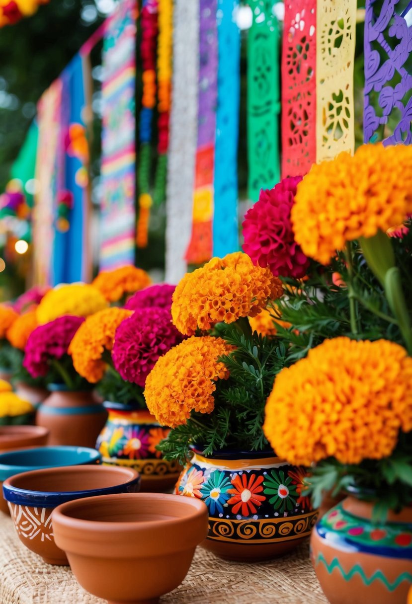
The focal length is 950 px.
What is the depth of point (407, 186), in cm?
65.1
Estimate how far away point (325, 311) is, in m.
0.739
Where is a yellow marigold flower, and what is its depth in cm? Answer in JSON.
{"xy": [222, 293], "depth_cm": 80.0}
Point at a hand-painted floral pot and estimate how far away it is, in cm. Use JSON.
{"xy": [249, 503], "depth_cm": 81.0}
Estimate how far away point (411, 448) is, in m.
0.659
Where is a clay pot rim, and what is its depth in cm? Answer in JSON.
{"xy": [128, 525], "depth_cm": 70.1}
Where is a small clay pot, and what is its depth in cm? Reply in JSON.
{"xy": [71, 416], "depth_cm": 119.2}
